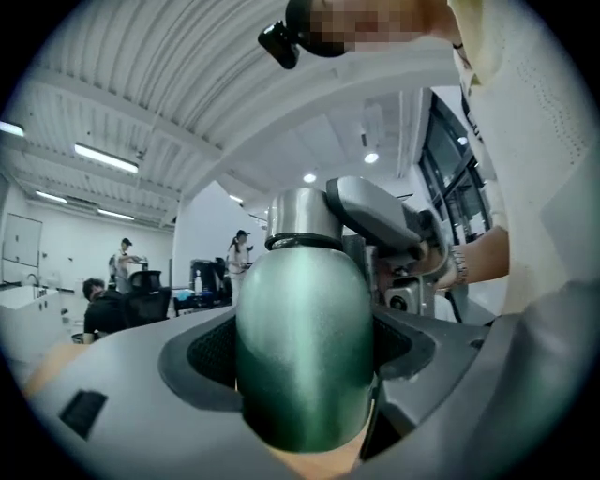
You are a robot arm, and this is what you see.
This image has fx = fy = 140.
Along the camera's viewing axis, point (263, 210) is 200 in out.
